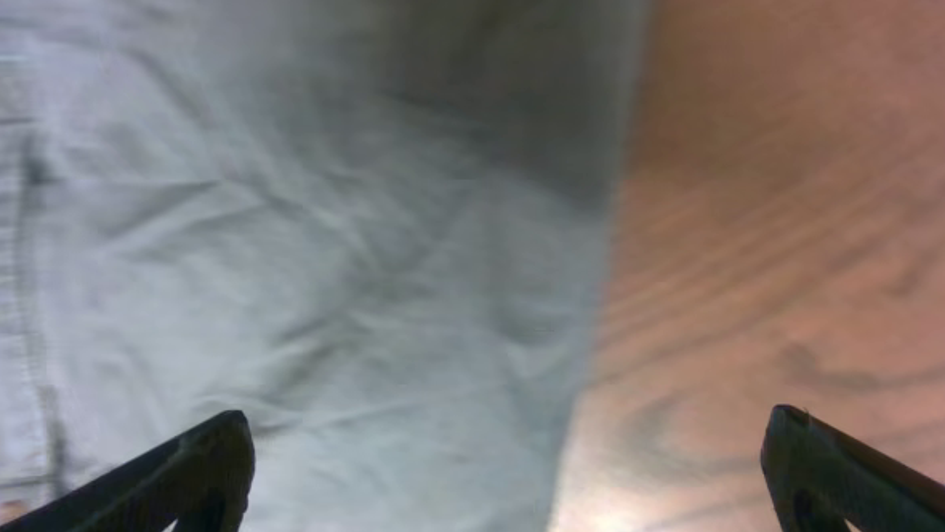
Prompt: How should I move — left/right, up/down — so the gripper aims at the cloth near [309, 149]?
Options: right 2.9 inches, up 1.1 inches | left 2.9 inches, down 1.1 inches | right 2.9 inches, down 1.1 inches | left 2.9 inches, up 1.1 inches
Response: left 2.9 inches, up 1.1 inches

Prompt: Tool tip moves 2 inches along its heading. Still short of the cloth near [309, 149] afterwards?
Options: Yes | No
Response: Yes

